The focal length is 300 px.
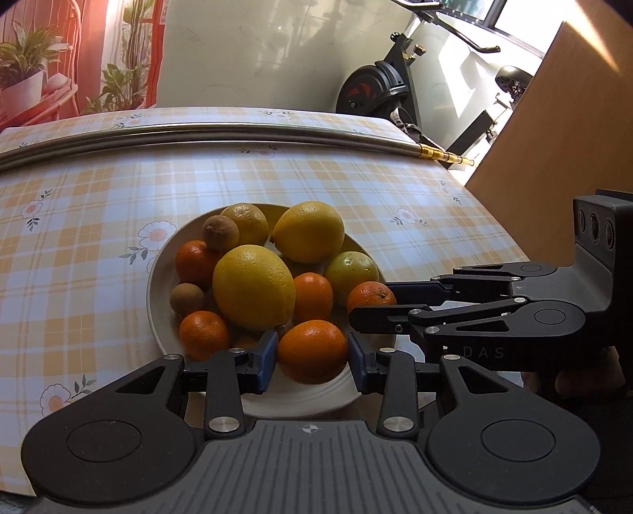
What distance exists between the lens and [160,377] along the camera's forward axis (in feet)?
0.25

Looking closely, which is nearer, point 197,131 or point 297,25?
point 197,131

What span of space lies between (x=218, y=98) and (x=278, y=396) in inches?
58.69

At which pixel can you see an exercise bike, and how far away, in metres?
(379,87), 1.128 metres

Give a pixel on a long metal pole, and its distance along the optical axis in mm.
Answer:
[277, 133], 405 mm

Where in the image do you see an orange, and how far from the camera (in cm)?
(312, 350), 12.8 cm

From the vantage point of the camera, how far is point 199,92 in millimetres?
1186

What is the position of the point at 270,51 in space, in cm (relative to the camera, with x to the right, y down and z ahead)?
(-20.3, -106.8, 116.8)

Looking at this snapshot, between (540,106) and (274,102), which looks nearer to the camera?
(540,106)

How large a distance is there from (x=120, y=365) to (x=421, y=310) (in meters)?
0.20

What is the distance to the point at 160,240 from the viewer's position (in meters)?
0.25

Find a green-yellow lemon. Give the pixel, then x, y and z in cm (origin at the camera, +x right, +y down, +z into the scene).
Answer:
[350,271], at (3.1, 0.3, 23.3)

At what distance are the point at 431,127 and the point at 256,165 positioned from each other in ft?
4.03

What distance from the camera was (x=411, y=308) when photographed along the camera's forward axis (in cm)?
16.6

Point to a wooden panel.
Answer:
(554,119)

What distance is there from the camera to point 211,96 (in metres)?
1.23

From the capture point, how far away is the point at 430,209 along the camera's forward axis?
0.43 m

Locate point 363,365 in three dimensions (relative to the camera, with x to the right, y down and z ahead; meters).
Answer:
(0.019, 0.036, 0.104)

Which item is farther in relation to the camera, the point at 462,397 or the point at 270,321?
the point at 270,321

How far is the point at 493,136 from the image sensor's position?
2.452 ft

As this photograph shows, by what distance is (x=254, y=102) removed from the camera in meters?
1.37

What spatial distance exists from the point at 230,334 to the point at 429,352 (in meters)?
0.12

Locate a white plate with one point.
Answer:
[155, 285]
